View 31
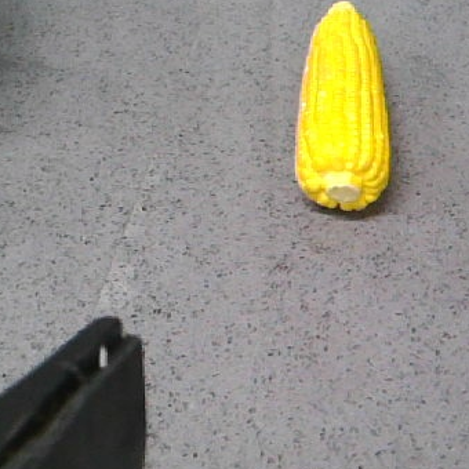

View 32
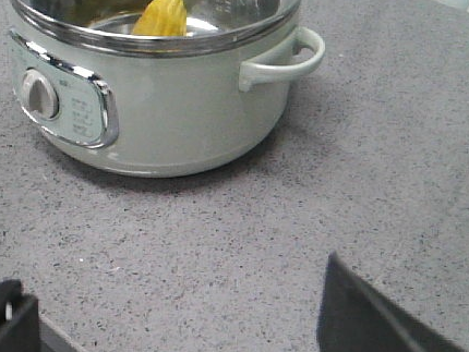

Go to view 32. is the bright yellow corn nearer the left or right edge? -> left
